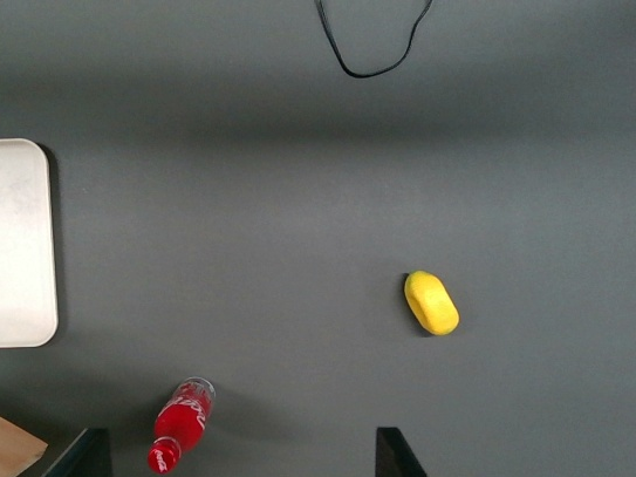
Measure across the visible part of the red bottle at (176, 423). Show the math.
Actual span ≈ 5.1 cm
Edge pixels: (158, 415), (201, 436)
Apparent span = sqrt((201 - 158)^2 + (436 - 415)^2) = 48 px
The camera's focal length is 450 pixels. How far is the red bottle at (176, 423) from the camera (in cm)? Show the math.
Distance = focal length * actual span / apparent span = 450 * 5.1 / 48 = 47.8 cm
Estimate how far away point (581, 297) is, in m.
0.60
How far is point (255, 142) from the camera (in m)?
0.58
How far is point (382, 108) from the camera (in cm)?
58.2
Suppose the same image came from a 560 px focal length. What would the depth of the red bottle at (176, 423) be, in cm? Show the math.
Distance = focal length * actual span / apparent span = 560 * 5.1 / 48 = 59.5 cm
